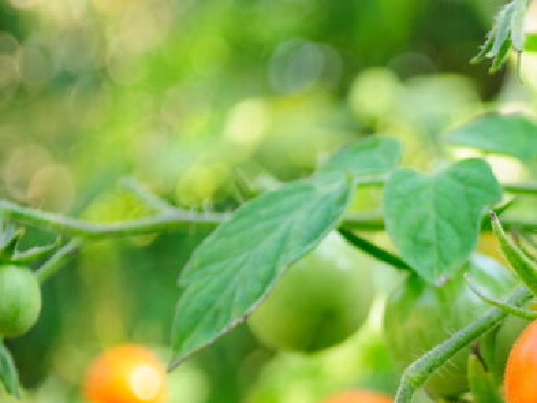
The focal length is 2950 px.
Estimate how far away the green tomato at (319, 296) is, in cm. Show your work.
Edges: (272, 350), (365, 258)
Physical span ≈ 2.2 cm
Span in the image = sqrt((365 - 272)^2 + (350 - 258)^2) = 131 px
Distance = focal length * physical span / span in the image = 2950 * 2.2 / 131 = 49.5 cm
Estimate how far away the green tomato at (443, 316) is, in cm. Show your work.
Edges: (485, 255), (426, 393)
Physical span ≈ 2.4 cm
Span in the image = sqrt((485 - 426)^2 + (393 - 255)^2) = 150 px
Distance = focal length * physical span / span in the image = 2950 * 2.4 / 150 = 47.2 cm
